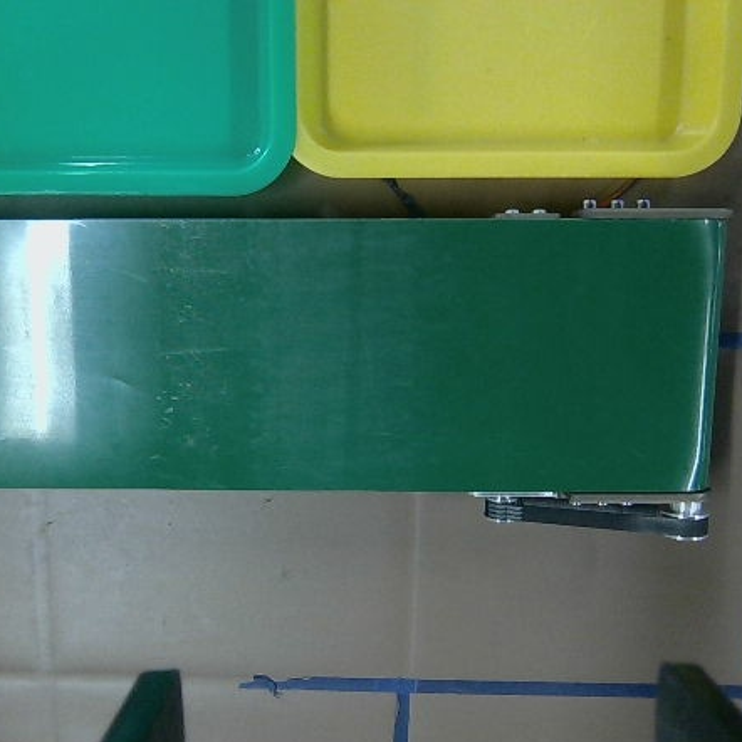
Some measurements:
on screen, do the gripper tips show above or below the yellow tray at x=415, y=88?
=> Below.
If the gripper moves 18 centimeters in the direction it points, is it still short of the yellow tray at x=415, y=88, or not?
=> Yes.
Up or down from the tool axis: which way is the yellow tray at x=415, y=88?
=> Up.
